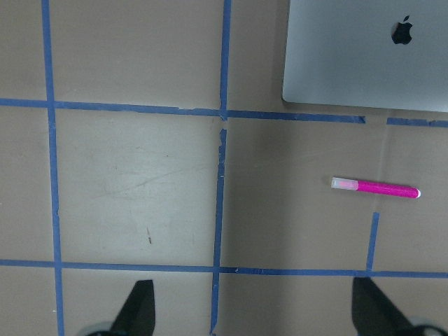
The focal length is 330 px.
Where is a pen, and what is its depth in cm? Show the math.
Position in the image: (339, 183)
Edges: (332, 182), (421, 193)
Span in pixels = √((421 - 332)² + (193 - 182)²) = 90 px
Actual span ≈ 13.9 cm
Distance from the camera = focal length × actual span / span in pixels = 330 × 13.9 / 90 = 51.0 cm
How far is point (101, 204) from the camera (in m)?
0.48
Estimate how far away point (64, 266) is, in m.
0.50
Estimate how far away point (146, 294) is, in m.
0.12
